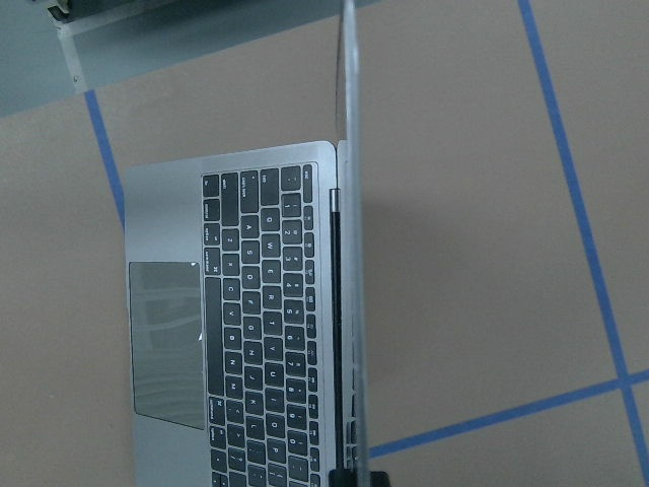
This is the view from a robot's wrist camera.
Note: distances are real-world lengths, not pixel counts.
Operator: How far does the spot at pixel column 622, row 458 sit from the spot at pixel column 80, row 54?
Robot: 139.5 cm
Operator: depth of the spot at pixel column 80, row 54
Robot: 122.5 cm
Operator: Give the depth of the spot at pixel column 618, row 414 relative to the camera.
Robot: 42.5 cm
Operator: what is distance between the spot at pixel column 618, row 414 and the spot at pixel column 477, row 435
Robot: 12.9 cm
